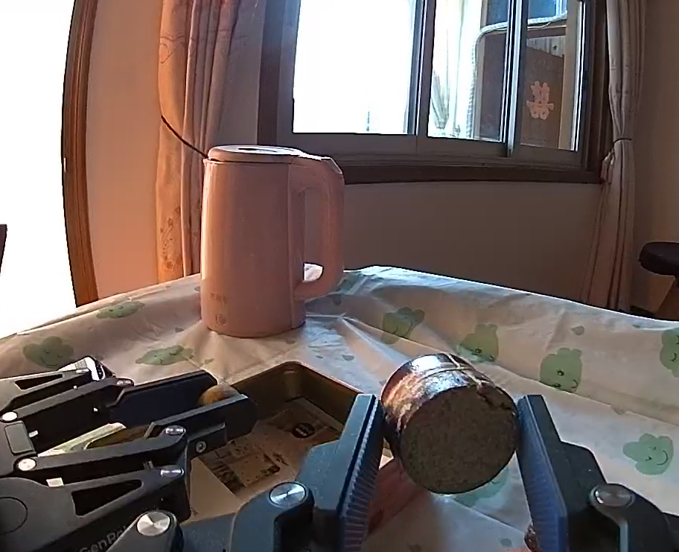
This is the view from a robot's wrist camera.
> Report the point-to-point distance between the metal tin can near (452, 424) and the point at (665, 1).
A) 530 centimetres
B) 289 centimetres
B
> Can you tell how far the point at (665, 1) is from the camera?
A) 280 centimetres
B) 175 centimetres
B
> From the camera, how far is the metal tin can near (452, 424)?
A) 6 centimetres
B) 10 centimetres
B
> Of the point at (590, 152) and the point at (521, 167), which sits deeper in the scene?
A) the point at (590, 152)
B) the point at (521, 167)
A
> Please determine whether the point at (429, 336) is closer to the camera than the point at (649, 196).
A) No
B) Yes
B
